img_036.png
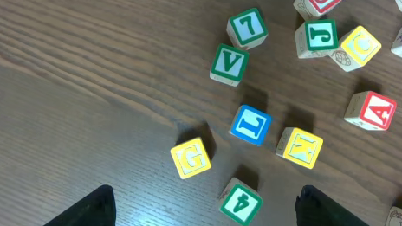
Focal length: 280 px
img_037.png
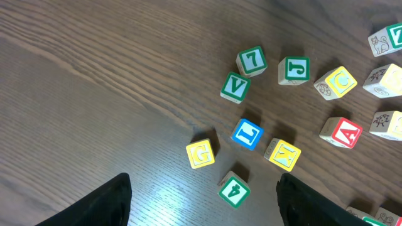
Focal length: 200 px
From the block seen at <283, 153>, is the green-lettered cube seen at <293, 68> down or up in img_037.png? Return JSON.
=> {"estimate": "up"}
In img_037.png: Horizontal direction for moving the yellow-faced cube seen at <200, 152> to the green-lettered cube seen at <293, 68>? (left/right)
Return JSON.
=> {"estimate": "right"}
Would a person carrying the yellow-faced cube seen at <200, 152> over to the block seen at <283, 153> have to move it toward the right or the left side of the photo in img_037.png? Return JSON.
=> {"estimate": "right"}
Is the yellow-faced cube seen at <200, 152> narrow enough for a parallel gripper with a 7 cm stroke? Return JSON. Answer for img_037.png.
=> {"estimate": true}
